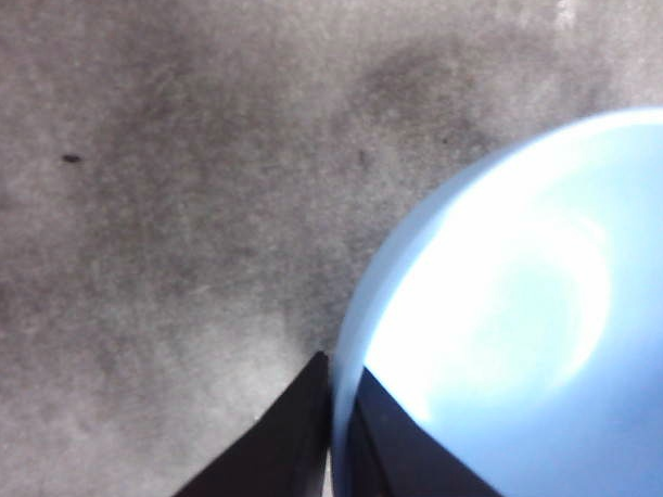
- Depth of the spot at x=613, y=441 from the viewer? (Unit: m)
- approx. 0.165 m
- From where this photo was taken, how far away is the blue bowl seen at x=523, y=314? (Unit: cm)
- approx. 17.0 cm
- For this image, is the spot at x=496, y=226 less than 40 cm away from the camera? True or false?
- true
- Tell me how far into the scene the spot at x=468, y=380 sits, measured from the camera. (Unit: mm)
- approx. 169 mm
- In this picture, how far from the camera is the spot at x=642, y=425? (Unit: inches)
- approx. 6.4 in
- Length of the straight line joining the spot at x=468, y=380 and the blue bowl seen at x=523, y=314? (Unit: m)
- approx. 0.030 m
